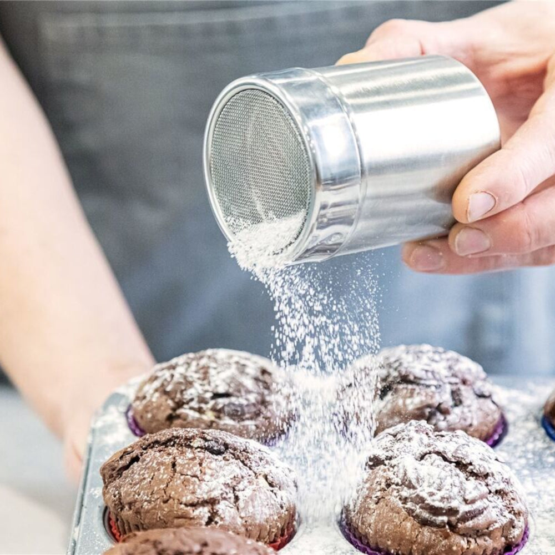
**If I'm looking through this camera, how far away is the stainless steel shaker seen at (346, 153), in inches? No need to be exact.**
18 in

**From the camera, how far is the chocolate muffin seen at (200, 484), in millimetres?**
478 mm

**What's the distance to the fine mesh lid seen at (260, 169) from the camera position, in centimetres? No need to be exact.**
48 cm

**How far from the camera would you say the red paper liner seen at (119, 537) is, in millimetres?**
489 mm

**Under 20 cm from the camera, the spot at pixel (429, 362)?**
No

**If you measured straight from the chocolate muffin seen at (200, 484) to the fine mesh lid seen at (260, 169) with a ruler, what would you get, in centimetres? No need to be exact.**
11 cm

